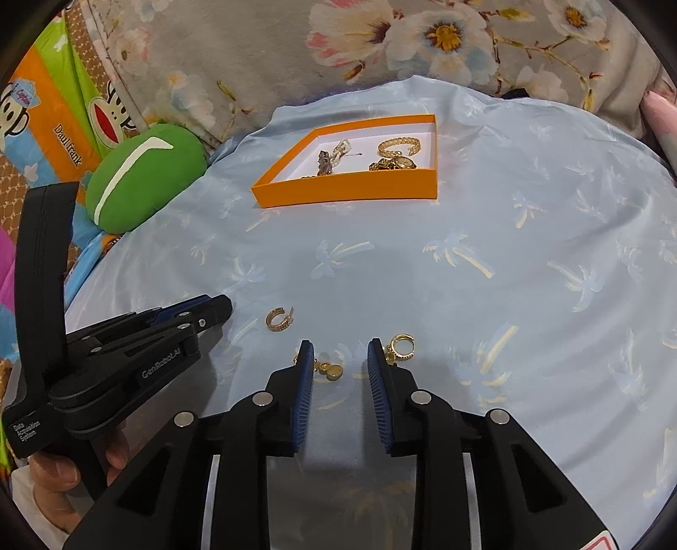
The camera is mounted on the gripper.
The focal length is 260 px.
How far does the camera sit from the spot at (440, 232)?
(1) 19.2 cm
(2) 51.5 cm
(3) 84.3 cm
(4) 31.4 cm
1
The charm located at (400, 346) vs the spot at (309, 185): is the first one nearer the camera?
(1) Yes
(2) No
1
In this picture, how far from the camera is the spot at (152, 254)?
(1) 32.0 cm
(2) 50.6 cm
1
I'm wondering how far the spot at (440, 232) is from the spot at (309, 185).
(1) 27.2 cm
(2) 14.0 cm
2
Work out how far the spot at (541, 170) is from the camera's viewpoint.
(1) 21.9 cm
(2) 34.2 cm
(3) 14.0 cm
1
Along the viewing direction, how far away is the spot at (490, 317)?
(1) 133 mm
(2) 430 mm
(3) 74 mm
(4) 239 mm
1
